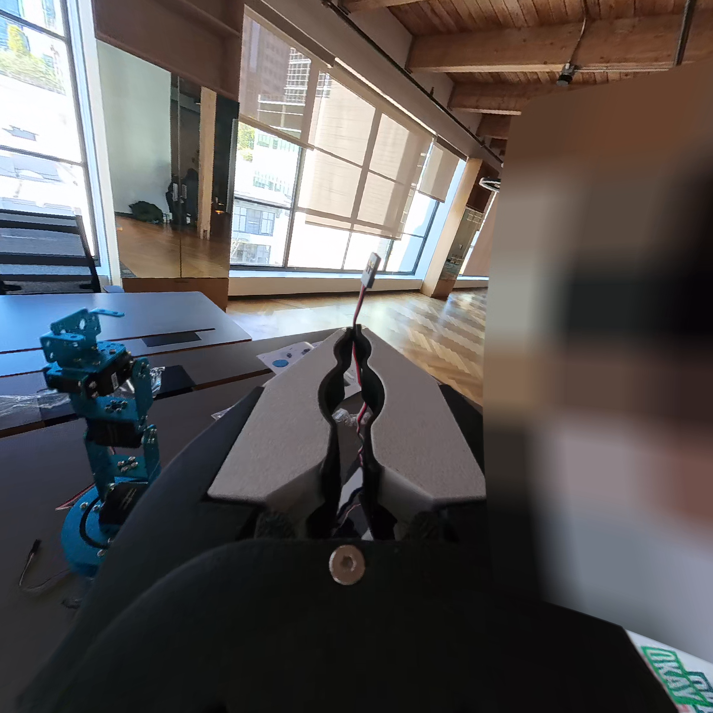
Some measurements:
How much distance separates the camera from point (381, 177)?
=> Roughly 486.5 cm.
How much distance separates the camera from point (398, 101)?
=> Roughly 396.9 cm.
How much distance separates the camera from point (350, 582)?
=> Roughly 5.0 cm.
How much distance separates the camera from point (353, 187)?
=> Roughly 462.0 cm.
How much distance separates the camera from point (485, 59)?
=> Roughly 330.8 cm.
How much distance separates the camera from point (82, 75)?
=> Roughly 219.3 cm.
